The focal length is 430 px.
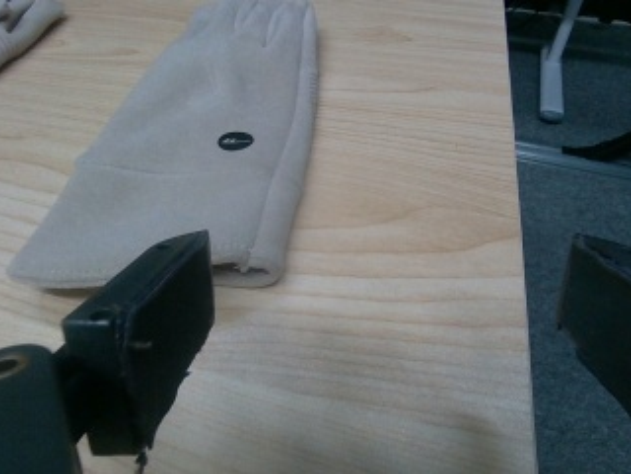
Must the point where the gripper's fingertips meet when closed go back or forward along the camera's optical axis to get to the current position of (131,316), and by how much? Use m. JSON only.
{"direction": "back", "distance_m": 0.046}

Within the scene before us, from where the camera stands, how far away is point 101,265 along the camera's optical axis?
0.470 feet

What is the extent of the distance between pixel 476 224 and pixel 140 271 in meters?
0.13

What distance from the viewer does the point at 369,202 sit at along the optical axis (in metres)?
0.17

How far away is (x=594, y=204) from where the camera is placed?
1.02 meters

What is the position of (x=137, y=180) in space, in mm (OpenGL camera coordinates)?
(-69, 22, -172)

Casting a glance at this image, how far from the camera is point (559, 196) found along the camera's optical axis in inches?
40.82

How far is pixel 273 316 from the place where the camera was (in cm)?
13.8

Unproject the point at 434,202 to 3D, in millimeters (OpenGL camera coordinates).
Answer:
(49, 14, -172)

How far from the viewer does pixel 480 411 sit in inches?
4.51

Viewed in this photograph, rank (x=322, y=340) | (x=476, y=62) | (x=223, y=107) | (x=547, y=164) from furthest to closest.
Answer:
(x=547, y=164) > (x=476, y=62) > (x=223, y=107) > (x=322, y=340)

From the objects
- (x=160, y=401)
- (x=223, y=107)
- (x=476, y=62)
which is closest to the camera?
(x=160, y=401)

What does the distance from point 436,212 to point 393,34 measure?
17.1 centimetres

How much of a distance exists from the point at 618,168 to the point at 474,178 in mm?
1196

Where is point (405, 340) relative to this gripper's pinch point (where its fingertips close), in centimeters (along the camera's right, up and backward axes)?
(1.2, -2.5, -1.9)

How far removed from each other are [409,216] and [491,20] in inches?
8.58

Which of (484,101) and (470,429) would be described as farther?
(484,101)

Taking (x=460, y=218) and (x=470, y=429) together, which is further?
(x=460, y=218)

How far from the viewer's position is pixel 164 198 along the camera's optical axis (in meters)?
0.16

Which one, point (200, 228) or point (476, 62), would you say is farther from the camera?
point (476, 62)

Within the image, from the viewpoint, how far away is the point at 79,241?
0.506ft

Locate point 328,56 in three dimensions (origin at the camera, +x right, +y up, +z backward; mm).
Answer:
(8, 111, -264)

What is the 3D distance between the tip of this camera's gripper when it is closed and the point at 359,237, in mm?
49

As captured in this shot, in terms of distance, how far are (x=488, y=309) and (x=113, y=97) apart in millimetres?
214

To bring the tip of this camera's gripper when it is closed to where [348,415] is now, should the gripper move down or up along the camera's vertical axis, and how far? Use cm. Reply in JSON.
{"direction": "down", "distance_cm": 4.2}

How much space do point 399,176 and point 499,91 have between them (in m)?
0.10

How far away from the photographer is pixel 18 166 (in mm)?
196
